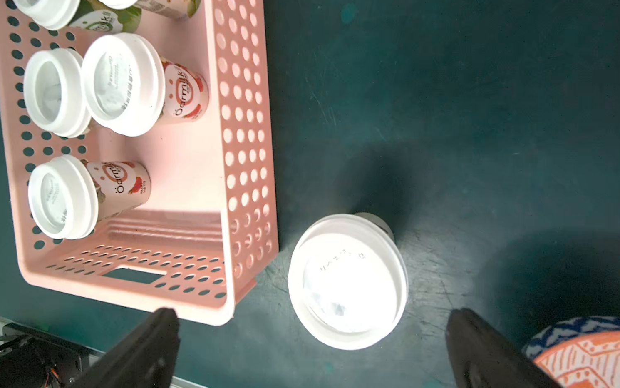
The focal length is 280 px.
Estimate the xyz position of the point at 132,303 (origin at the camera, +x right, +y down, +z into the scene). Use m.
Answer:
(-0.140, 0.079, 0.226)

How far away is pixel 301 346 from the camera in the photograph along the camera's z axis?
0.897 ft

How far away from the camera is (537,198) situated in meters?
0.19

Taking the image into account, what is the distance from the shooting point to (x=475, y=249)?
0.690ft

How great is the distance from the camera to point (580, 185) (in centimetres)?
18.3

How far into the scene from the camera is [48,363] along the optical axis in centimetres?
40.9

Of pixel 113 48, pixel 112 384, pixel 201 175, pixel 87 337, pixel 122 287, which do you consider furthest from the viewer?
pixel 87 337

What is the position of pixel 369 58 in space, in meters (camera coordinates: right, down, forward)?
(0.047, -0.100, 0.214)

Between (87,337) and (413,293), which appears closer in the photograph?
(413,293)

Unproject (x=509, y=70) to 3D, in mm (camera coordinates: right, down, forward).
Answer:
(135, -79, 186)

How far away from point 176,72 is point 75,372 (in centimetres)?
41.4

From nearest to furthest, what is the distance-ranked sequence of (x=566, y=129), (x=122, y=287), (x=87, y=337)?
(x=566, y=129) < (x=122, y=287) < (x=87, y=337)

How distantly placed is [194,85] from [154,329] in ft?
0.71

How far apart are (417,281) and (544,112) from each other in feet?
0.46

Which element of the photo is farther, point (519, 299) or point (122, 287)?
point (122, 287)

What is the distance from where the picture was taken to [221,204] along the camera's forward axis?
0.595ft

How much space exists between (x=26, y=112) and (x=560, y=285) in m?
0.47

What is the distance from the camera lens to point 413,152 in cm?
21.4

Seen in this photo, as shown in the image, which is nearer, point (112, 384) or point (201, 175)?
point (112, 384)

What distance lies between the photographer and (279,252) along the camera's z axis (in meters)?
0.27

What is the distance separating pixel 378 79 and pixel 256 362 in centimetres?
27.5

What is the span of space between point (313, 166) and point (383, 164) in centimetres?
5.9

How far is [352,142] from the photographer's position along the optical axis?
0.752 feet
